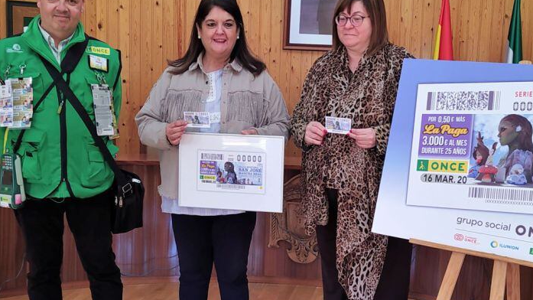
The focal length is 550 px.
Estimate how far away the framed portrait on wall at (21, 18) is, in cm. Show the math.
Edges: (9, 0), (9, 36)
Actual size ≈ 29.7 cm
Size in pixels = 36 - 0 = 36 px
Distance = focal length × actual size / size in pixels = 550 × 29.7 / 36 = 453.8 cm
